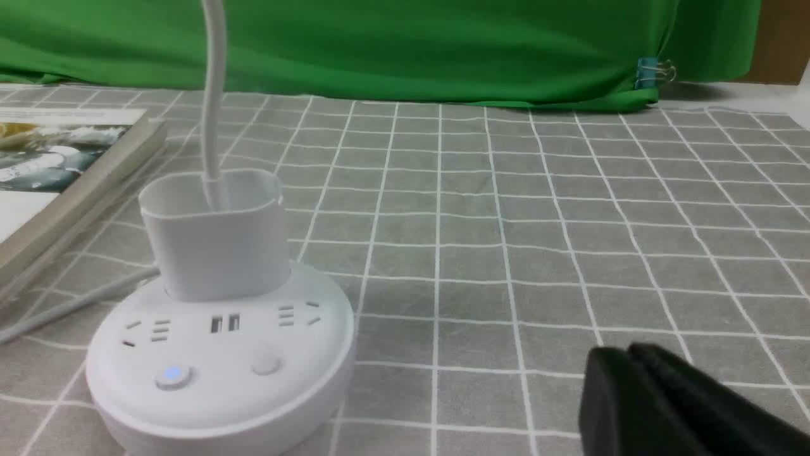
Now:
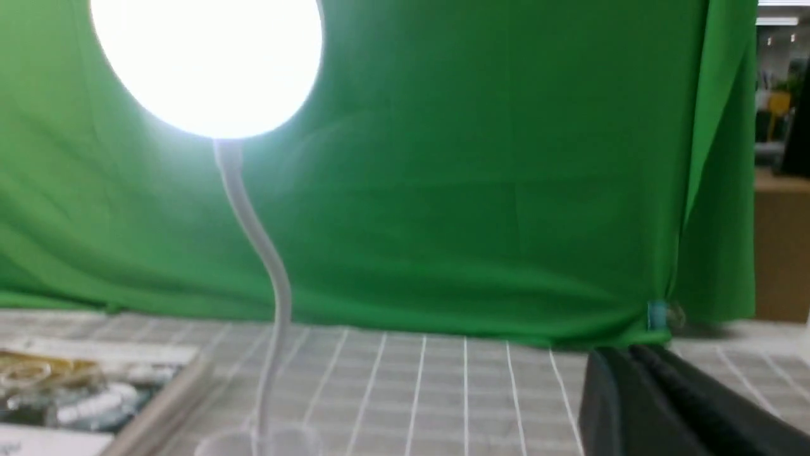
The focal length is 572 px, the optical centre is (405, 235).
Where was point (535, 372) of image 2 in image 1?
[512, 133]
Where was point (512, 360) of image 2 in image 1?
[489, 123]
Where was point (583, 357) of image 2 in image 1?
[565, 120]
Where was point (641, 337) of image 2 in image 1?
[628, 97]
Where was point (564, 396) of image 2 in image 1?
[541, 154]
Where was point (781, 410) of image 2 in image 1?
[761, 165]
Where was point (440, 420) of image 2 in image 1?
[411, 180]
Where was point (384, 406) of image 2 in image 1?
[353, 169]
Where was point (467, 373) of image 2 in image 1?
[442, 135]
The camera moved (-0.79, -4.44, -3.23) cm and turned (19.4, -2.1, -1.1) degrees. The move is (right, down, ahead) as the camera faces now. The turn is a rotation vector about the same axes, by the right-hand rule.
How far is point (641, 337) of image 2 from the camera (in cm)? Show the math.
Same point in image 1: (628, 97)
Lens distortion: small
Corrected for the turn = (628, 97) rotated by (-19.4, 2.1, 1.1) degrees = (648, 297)
Disparity in y = 297 - 337 = -40 px
Pixels from centre = 297 - 235 = 62 px
Depth = (focal length × move down - pixels from centre × move ahead) / disparity = (572 × (-4.44) - 62 × (-3.23)) / (-40) = (-2539.68 - (-200.26)) / (-40) = -2339.42 / (-40) = 58.5 cm
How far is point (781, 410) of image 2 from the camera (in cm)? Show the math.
Same point in image 1: (761, 165)
Lens distortion: small
Corrected for the turn = (761, 165) rotated by (-19.4, 2.1, 1.1) degrees = (797, 369)
Disparity in y = 369 - 410 = -41 px
Pixels from centre = 369 - 235 = 134 px
Depth = (focal length × move down - pixels from centre × move ahead) / disparity = (572 × (-4.44) - 134 × (-3.23)) / (-41) = (-2539.68 - (-432.82)) / (-41) = -2106.86 / (-41) = 51.4 cm
